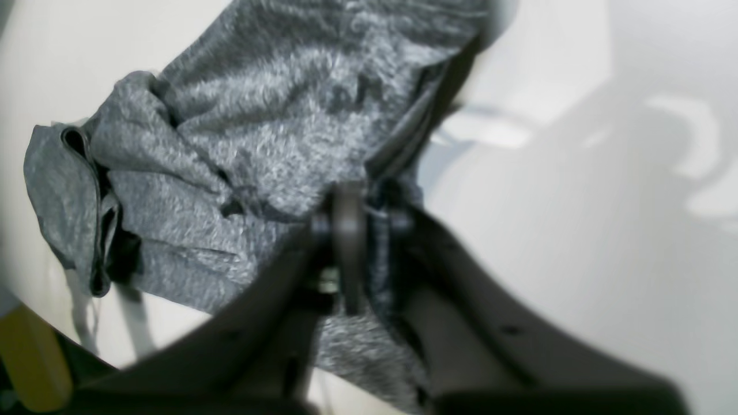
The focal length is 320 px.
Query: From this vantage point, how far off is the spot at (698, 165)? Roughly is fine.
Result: 9 cm
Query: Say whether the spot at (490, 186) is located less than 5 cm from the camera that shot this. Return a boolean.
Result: False
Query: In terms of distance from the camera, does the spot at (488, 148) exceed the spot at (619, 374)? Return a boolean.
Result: True
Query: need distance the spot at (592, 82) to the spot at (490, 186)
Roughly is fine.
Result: 4 cm
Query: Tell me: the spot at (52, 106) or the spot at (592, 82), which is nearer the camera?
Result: The spot at (592, 82)
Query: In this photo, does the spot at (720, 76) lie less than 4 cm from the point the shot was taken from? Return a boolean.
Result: False
